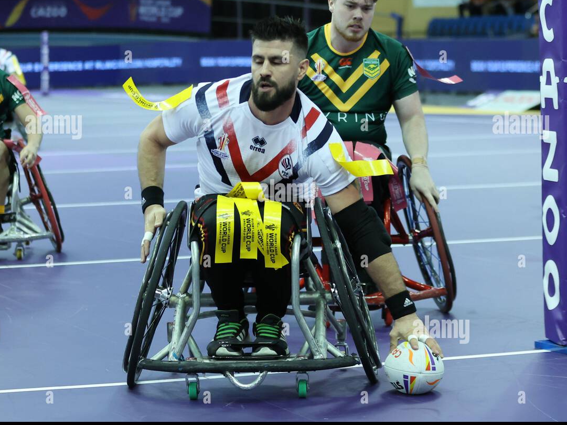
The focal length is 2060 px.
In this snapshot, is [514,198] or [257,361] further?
[514,198]

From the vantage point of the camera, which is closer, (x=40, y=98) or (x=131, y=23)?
(x=40, y=98)

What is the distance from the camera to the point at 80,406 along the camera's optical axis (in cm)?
759

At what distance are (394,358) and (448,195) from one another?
35.4 feet

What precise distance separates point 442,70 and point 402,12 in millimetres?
10991

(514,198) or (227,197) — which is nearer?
(227,197)

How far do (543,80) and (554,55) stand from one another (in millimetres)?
332

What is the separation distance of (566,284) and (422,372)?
1.30 meters

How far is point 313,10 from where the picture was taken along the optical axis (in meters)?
51.2

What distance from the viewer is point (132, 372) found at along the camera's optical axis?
7855 millimetres

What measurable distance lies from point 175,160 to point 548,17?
16.2 metres

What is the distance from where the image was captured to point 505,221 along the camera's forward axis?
15787 millimetres

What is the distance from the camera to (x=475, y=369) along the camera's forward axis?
850 cm

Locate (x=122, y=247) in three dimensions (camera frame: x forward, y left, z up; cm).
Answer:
(1409, 110, -24)

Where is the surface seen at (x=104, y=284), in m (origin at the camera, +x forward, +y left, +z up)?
(11.91, 1.04, -0.42)

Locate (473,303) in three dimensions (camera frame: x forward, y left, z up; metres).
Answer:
(10.91, -1.00, -0.48)

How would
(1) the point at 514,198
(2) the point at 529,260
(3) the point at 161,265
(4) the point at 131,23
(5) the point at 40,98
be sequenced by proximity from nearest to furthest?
(3) the point at 161,265, (2) the point at 529,260, (1) the point at 514,198, (5) the point at 40,98, (4) the point at 131,23

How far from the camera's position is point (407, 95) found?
411 inches

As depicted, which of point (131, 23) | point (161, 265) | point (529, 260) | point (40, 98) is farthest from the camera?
point (131, 23)

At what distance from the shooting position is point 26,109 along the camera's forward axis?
13.9m

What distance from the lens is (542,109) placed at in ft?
29.6

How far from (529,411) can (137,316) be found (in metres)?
1.49

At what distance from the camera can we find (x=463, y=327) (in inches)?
392
